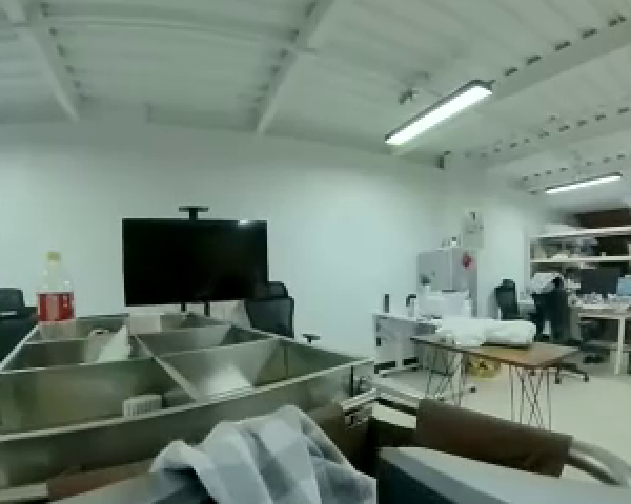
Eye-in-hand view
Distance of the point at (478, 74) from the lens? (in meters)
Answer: 2.527 meters
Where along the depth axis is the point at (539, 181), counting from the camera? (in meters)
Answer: 5.175 meters
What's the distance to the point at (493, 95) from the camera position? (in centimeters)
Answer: 264.3 centimeters
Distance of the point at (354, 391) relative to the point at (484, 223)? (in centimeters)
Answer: 510.1 centimeters
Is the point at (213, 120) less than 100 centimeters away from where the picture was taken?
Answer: no
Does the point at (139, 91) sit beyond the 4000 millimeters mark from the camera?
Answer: no
